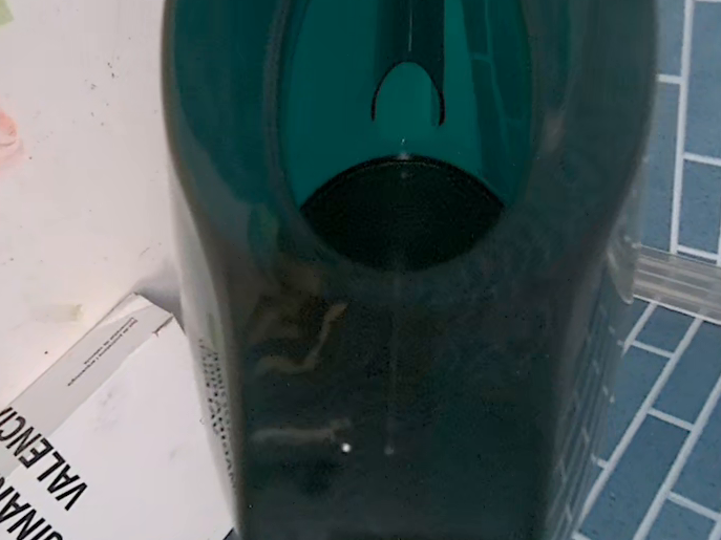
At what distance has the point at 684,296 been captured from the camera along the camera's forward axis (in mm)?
648

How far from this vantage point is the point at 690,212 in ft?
2.047

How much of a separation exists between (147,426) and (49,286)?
9.1cm

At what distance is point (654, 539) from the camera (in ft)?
1.649

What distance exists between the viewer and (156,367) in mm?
400

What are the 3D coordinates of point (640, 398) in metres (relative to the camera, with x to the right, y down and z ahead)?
(0.235, 0.101, 0.592)

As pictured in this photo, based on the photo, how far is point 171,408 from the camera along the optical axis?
41.4 centimetres

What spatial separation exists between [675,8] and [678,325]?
0.846 feet

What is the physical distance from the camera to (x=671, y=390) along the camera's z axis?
0.590m

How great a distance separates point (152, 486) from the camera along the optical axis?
1.367ft

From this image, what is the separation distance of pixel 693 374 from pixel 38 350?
19.86 inches

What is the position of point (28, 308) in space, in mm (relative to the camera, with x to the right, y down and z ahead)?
(-177, 20, 377)

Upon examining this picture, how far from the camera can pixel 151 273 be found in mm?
430

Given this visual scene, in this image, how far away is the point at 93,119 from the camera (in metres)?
0.378

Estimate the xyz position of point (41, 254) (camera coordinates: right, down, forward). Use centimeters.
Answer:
(-16.9, -0.7, 37.4)
